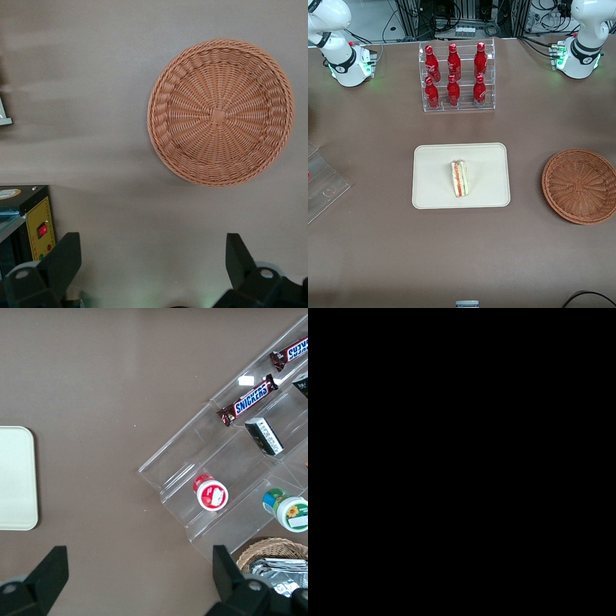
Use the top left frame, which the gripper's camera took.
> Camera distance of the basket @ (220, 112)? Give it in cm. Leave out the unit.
52.2
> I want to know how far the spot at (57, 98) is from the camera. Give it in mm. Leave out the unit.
557
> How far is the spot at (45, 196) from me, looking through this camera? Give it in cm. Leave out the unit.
58.6
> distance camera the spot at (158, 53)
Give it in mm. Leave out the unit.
519
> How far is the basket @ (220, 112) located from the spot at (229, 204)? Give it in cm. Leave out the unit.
22.2
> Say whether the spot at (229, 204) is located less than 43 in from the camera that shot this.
Yes
